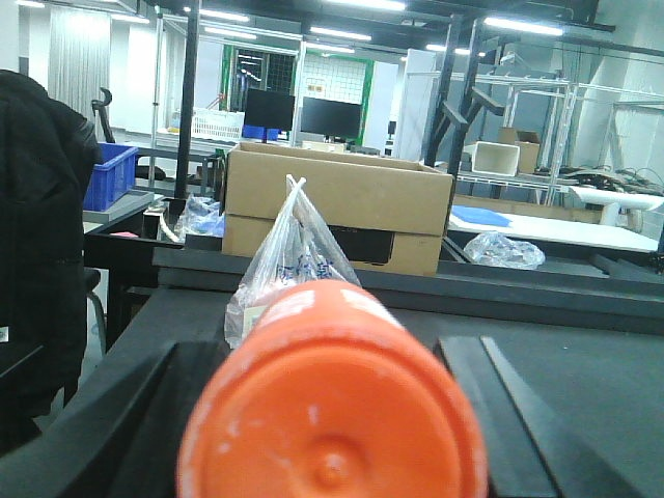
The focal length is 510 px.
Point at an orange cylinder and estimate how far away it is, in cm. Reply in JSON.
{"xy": [333, 414], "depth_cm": 7.5}
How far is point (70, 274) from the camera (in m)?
1.062
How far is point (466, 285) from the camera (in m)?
1.055
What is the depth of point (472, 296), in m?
1.062
